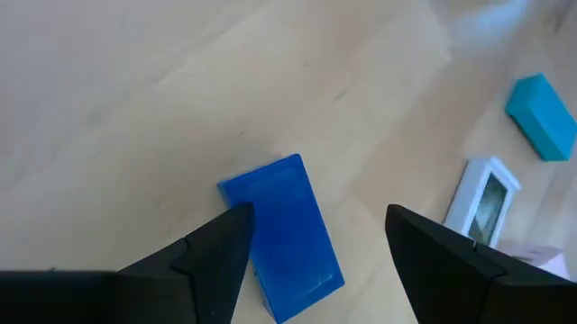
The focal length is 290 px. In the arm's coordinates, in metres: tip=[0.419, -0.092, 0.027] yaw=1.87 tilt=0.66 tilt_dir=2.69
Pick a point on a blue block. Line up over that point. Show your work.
Blue block: pixel (284, 235)
Spot straight below the gripper: (298, 213)
Gap right in the picture ≈ -0.006 m
Gap up in the picture ≈ -0.009 m
Picture right, in the arm's axes = (cos(yaw), sin(yaw)) = (cos(1.87), sin(1.87)) = (-0.295, 0.956)
Picture up, in the arm's axes = (-sin(yaw), cos(yaw)) = (-0.956, -0.295)
Move = gap right × picture right + gap up × picture up = -0.006 × (-0.295, 0.956) + (-0.009) × (-0.956, -0.295) = (0.010, -0.003) m
Target = tip + move = (0.419, -0.092) + (0.010, -0.003) = (0.429, -0.095) m
Length of the move = √(0.010² + (-0.003)²) = 0.010 m
Already lined up (within 0.02 m)? 0.010 < 0.02, so yes
